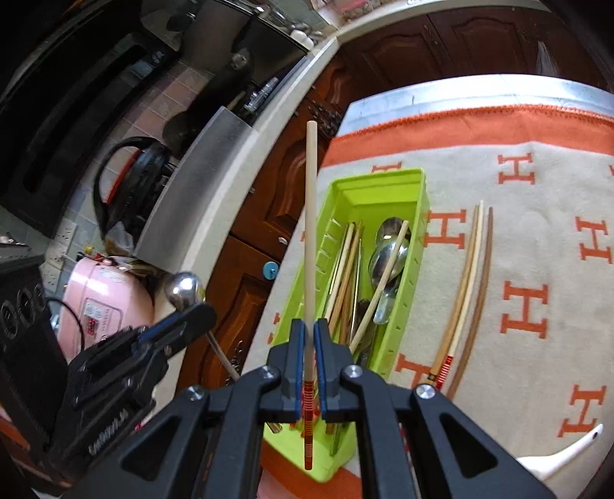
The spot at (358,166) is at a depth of 319 millimeters.
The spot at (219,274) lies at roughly 392 millimeters from the camera.
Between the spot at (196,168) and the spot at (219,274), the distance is 202 millimeters.
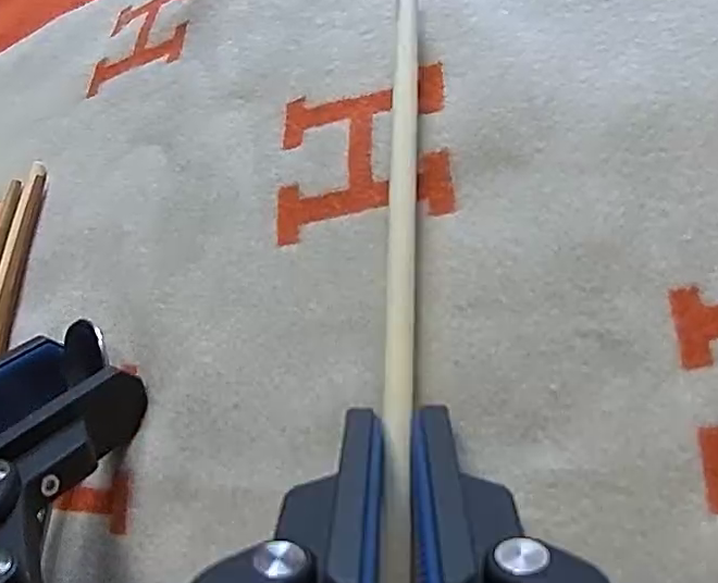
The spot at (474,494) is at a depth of 97 millimeters.
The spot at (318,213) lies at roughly 161 millimeters from the camera.
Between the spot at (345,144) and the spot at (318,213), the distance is 20 millimeters.
